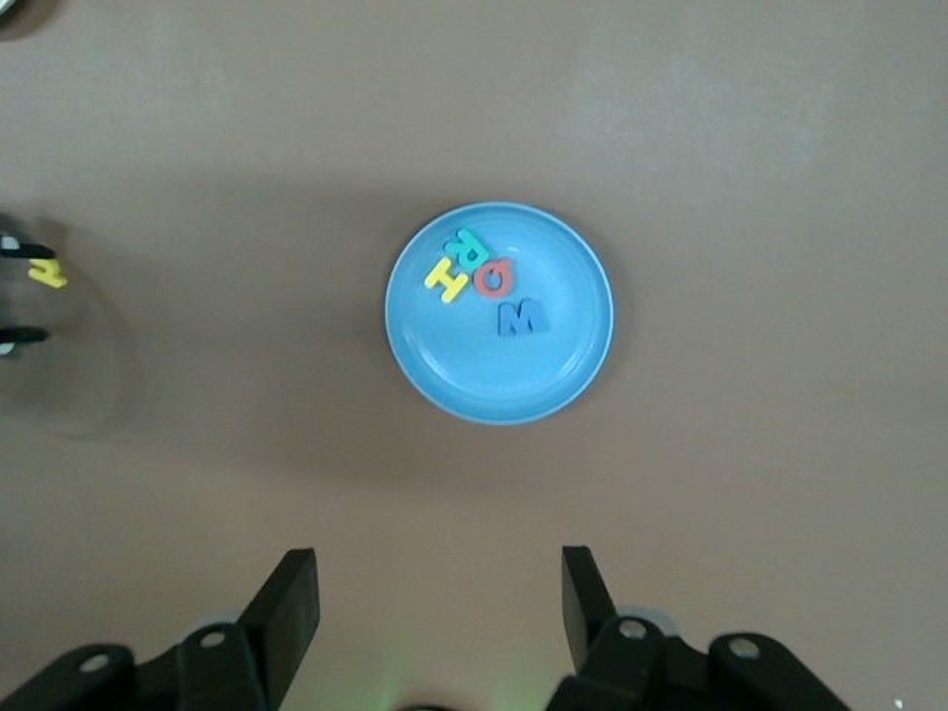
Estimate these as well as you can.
Tell me if the blue plate would slide into a 90 mm opening without touching the sides. True or false?
Answer: false
